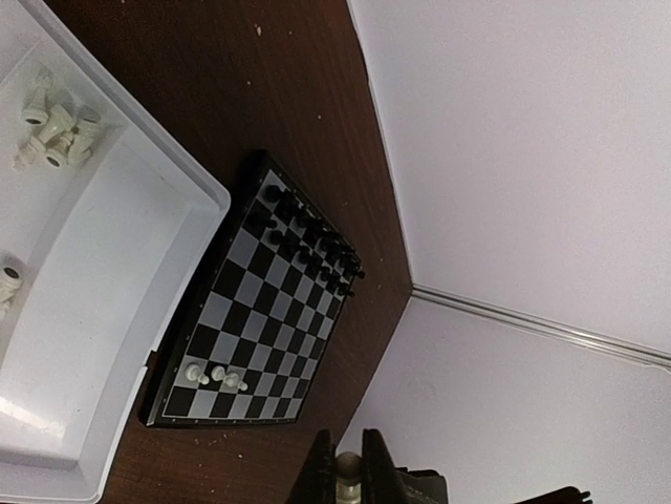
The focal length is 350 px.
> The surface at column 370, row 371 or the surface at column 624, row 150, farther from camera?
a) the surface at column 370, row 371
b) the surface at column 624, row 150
a)
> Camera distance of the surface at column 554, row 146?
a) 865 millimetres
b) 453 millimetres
b)
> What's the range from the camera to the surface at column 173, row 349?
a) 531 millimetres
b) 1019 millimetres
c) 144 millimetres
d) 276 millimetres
d)
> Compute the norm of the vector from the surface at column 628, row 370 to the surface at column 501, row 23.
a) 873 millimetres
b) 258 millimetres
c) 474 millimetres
a)
